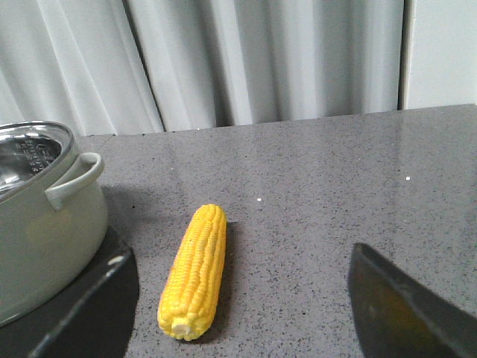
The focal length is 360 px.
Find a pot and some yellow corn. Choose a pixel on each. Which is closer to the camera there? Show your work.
Pot: pixel (54, 209), depth ≈ 35.3 cm
Yellow corn: pixel (189, 297), depth ≈ 30.3 cm
Comparison: 30.3 < 35.3
Closer: yellow corn
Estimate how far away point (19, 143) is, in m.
0.471
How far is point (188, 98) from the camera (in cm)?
70.8
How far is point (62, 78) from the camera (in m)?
0.754
